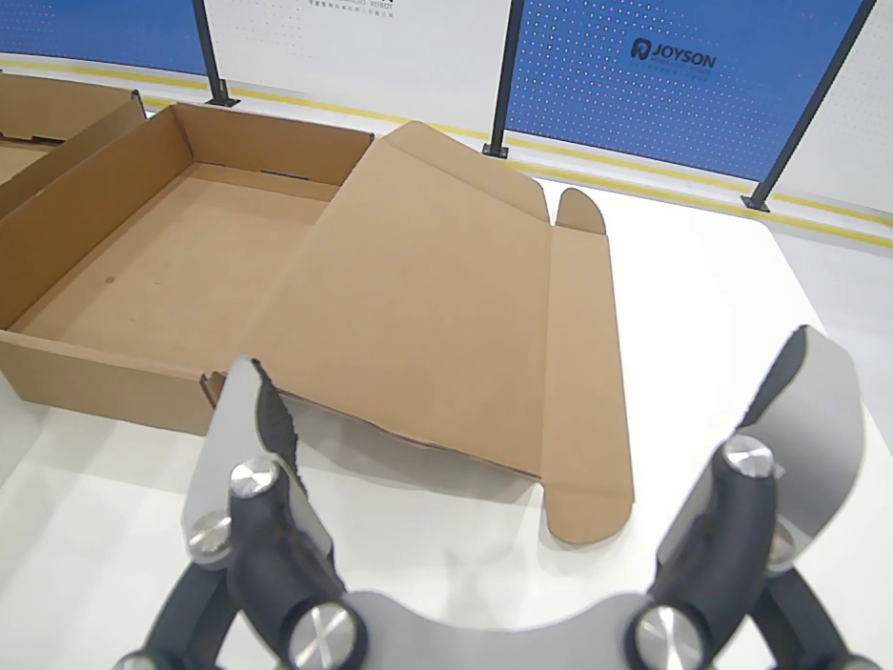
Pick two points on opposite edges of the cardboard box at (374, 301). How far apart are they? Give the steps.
True size ≈ 48.2 cm
Opposite edges: (20, 208), (620, 366)
Size in pixels = √((620 − 20)² + (366 − 208)²) = 620 px
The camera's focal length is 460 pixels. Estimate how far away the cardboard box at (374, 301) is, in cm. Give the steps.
Depth = focal length × true size / size in pixels = 460 × 48.2 / 620 = 35.8 cm
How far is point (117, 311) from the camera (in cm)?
34.1
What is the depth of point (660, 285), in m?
0.47
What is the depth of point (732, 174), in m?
2.46
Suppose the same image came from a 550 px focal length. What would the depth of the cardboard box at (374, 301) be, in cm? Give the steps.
Depth = focal length × true size / size in pixels = 550 × 48.2 / 620 = 42.8 cm
